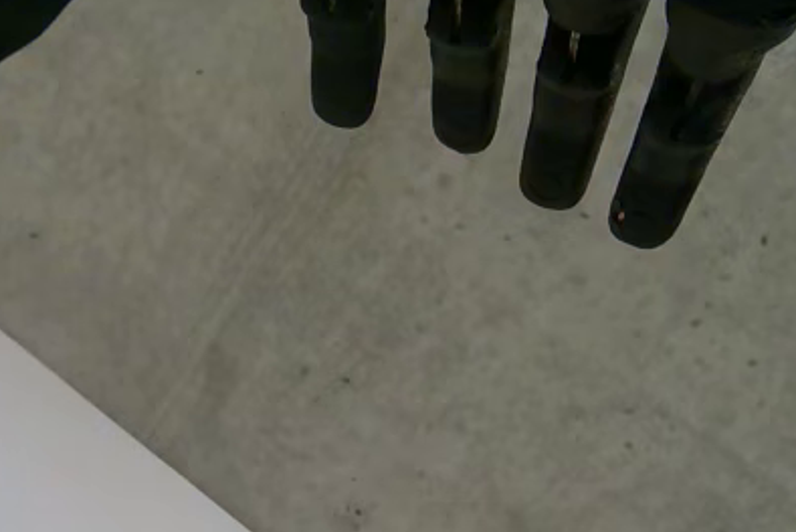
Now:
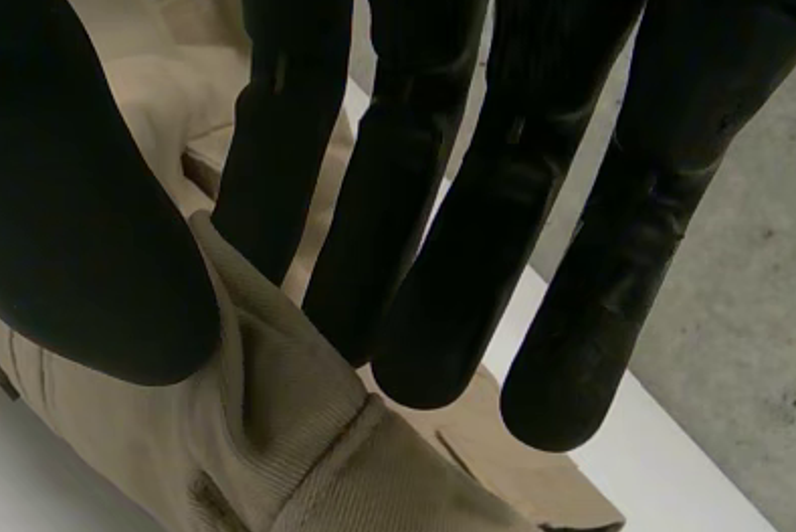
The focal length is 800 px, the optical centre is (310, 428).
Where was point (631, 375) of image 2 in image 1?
[223, 510]
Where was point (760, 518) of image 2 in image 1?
out of view
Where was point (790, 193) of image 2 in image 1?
[313, 335]
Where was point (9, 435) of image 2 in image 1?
out of view
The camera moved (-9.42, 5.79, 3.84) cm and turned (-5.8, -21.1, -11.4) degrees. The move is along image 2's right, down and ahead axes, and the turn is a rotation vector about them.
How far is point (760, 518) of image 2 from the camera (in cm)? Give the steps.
Match in image 1: out of view, so can't triangulate
Estimated depth ≈ 63.2 cm
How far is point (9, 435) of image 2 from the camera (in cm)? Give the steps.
Match in image 1: out of view, so can't triangulate
Estimated depth ≈ 24.4 cm
